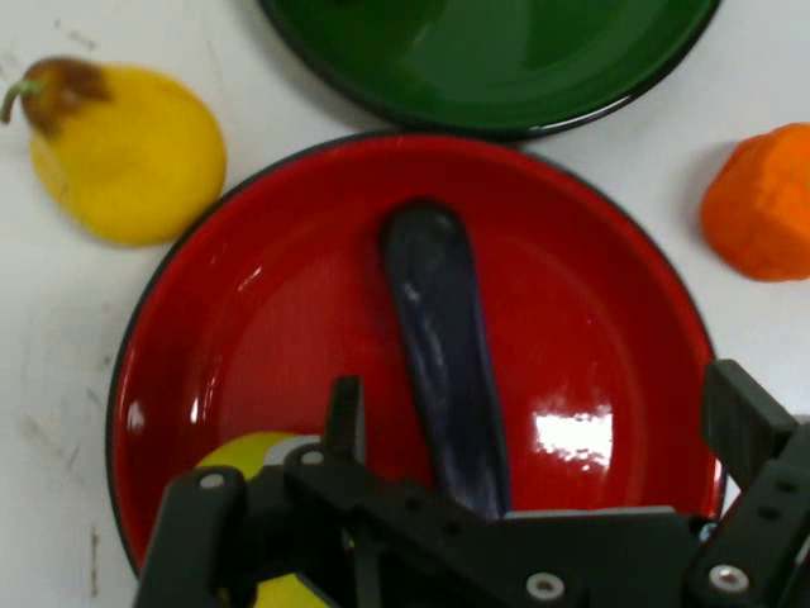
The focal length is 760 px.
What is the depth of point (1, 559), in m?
0.314
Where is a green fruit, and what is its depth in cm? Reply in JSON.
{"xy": [255, 450], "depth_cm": 25.9}
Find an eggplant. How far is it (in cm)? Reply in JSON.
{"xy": [442, 355], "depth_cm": 29.3}
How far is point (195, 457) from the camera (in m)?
0.314
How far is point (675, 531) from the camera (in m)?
0.112
